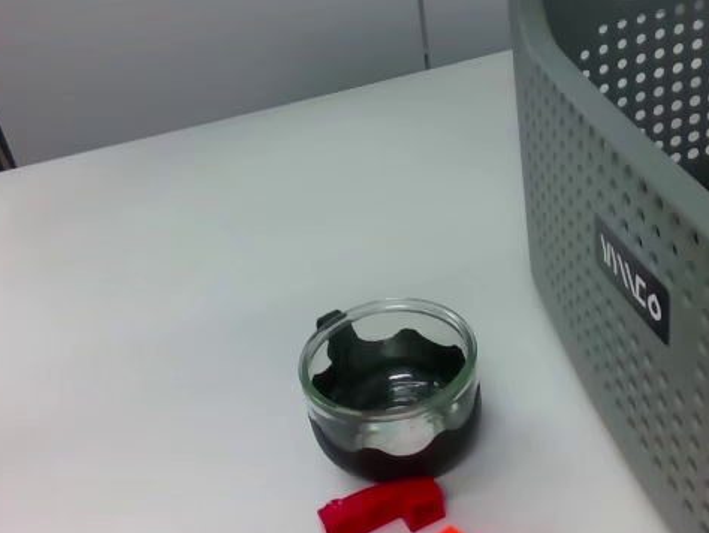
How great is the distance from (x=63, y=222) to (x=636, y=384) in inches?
16.47

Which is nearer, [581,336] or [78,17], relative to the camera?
[581,336]

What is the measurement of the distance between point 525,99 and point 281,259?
198 mm

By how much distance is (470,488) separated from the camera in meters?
0.378

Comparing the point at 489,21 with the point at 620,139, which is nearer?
the point at 620,139

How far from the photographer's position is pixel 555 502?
36.6 centimetres

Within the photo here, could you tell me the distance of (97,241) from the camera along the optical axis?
0.585 metres

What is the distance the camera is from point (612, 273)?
322 millimetres

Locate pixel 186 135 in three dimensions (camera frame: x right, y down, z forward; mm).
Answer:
(-128, -99, 688)

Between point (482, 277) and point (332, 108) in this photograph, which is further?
point (332, 108)

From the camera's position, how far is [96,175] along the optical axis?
660 mm

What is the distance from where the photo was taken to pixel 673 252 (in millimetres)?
268

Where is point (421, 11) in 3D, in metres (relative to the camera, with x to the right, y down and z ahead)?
(0.058, -0.221, 0.780)

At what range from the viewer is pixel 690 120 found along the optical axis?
0.472 m

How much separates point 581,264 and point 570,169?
4.0 cm

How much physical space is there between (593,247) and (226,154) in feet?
1.218

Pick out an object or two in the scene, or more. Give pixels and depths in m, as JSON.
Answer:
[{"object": "bin", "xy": [678, 252], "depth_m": 0.264}, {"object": "red block", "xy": [380, 505], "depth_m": 0.364}, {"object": "teacup", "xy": [391, 379], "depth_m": 0.412}]

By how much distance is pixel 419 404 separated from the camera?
353mm
